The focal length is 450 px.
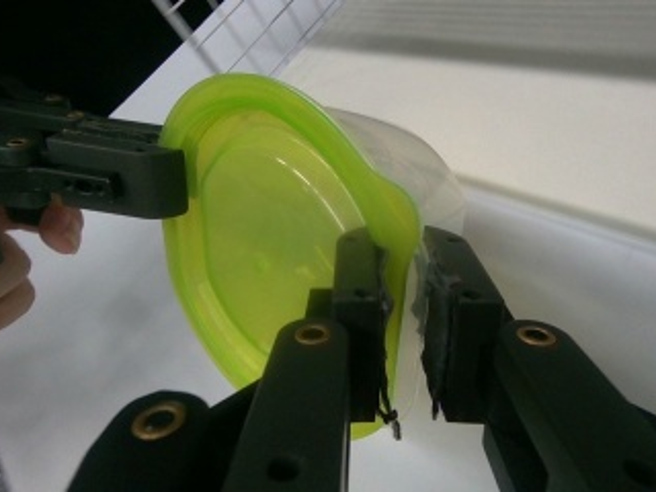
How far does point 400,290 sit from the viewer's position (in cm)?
9.8

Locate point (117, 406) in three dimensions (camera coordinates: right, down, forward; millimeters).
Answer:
(-119, 91, 259)

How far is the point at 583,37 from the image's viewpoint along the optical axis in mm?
233

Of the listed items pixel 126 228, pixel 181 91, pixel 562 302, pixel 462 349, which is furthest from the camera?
pixel 181 91

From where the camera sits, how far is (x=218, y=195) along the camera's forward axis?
0.150 metres

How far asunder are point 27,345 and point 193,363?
0.158 meters

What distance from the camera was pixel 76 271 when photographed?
35.0 cm

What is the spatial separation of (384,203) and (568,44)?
0.208 meters

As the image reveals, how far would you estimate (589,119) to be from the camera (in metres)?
0.205

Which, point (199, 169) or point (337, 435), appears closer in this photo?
point (337, 435)

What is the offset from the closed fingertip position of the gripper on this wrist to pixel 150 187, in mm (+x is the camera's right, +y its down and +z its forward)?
(-71, -25, 32)

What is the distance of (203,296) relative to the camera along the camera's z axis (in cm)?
16.4

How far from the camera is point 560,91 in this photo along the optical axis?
221mm

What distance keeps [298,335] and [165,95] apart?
440mm

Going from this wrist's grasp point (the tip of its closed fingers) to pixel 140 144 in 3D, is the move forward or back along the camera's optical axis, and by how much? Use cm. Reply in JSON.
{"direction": "forward", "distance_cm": 3.4}

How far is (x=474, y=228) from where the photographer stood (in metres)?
0.218

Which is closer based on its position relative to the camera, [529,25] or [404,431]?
[404,431]

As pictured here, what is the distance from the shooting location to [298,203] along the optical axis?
0.126 metres

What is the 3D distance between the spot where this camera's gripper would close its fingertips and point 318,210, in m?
0.026

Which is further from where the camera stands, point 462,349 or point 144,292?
point 144,292

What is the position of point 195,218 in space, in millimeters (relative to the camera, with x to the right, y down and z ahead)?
(-46, -10, 159)

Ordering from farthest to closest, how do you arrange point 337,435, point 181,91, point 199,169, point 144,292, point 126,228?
point 181,91
point 126,228
point 144,292
point 199,169
point 337,435

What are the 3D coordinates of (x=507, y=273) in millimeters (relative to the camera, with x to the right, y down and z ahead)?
(82, 13, 198)

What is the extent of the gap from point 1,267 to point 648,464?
0.227m

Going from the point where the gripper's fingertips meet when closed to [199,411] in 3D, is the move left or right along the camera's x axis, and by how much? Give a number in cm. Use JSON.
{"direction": "left", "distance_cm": 3.2}

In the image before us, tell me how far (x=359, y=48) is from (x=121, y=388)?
0.273 meters

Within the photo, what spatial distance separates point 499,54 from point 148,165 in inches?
8.34
